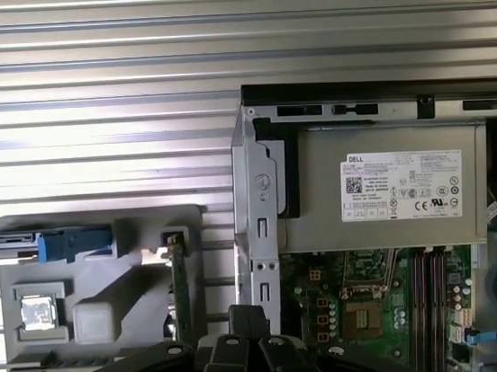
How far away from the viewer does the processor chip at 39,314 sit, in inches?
Roughly 14.3 inches
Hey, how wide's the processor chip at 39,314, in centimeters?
Roughly 3.6 centimeters
